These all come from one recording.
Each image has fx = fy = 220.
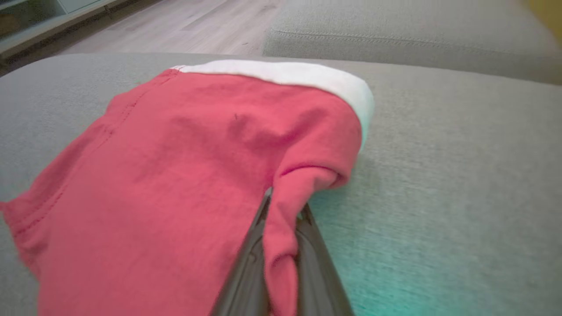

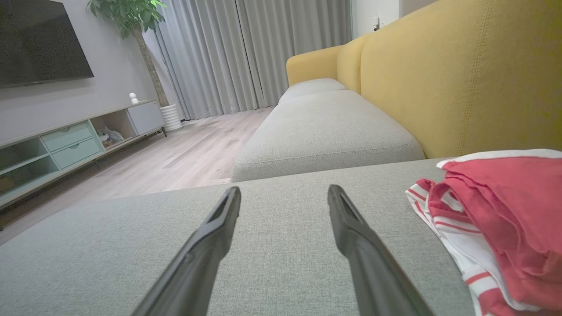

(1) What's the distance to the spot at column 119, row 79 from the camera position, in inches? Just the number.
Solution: 102.1
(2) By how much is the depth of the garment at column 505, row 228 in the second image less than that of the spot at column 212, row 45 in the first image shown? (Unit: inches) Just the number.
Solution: 42.4
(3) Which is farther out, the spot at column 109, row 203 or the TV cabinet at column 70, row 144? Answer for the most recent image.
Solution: TV cabinet at column 70, row 144
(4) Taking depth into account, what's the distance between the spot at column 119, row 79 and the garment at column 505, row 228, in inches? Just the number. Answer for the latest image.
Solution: 136.9
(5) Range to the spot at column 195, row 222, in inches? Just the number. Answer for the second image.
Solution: 12.5
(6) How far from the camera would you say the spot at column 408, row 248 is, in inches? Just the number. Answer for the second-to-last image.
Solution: 4.0
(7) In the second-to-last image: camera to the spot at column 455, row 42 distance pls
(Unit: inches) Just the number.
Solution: 13.4
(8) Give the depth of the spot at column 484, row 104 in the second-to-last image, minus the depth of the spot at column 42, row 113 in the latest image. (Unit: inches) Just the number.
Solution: -64.8
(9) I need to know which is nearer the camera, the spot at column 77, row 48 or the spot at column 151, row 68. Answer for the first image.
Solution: spot at column 151, row 68
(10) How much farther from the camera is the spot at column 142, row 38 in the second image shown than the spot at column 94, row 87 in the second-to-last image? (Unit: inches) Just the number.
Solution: 101.5
